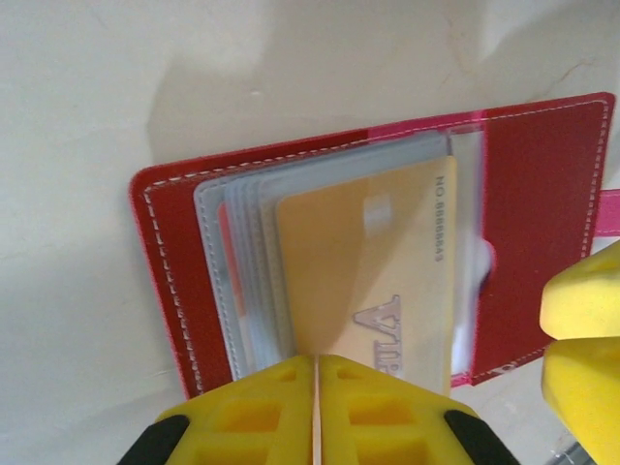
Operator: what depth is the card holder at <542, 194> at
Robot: 13.6 centimeters.
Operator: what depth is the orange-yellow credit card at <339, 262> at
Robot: 9.3 centimeters.
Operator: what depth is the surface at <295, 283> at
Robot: 8.9 centimeters.
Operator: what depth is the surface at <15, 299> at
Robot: 7.2 centimeters.
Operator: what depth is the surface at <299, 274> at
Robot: 8.8 centimeters.
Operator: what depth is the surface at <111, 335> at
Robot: 8.3 centimeters.
